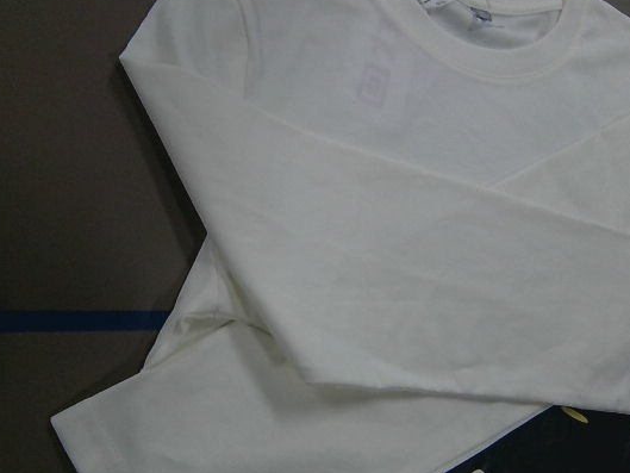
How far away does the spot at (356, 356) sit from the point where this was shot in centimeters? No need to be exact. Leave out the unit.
31
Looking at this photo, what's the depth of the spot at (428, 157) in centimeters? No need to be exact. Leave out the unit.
36
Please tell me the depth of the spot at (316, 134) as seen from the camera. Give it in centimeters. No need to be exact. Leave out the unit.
34
